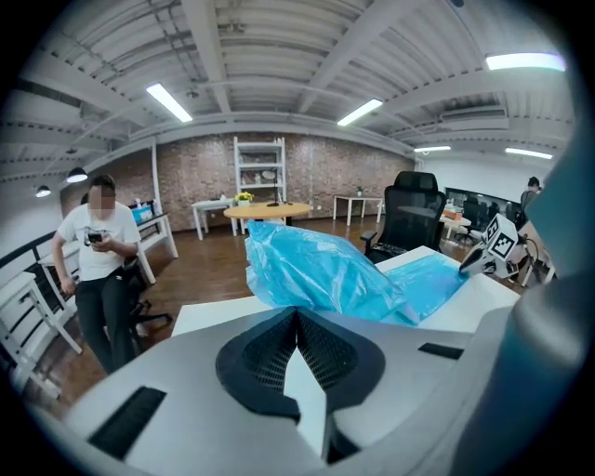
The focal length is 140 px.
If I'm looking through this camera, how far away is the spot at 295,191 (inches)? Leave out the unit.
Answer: 141.8
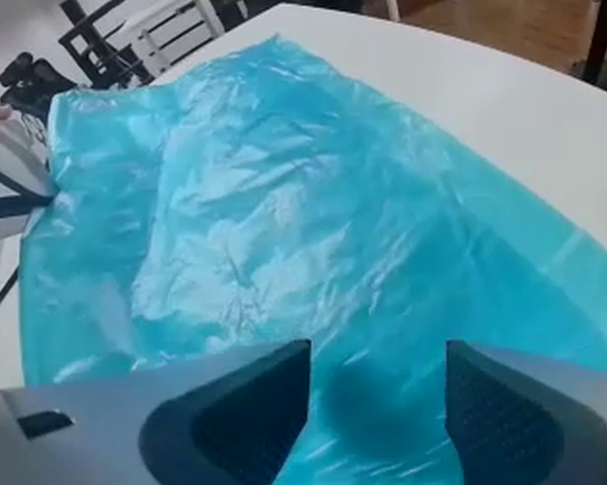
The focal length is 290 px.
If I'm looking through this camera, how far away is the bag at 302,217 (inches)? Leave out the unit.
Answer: 6.7
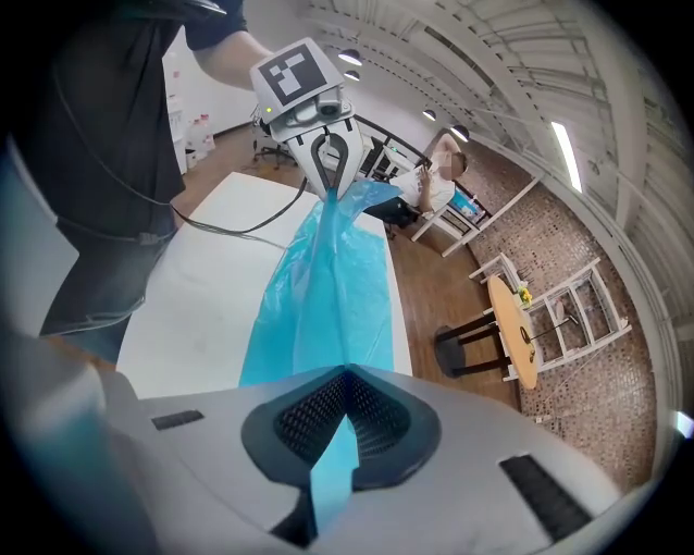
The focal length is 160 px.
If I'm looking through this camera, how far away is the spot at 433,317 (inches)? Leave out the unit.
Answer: 65.5
